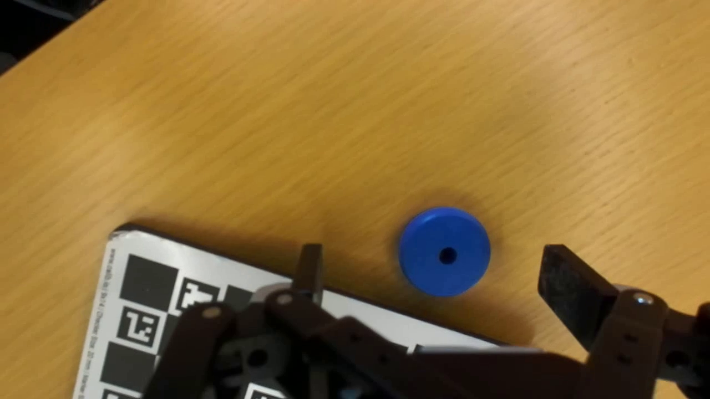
[request] Does the blue token seen at (445,244) measure wider than 2 cm across? Reply YES or NO.
[reply] YES.
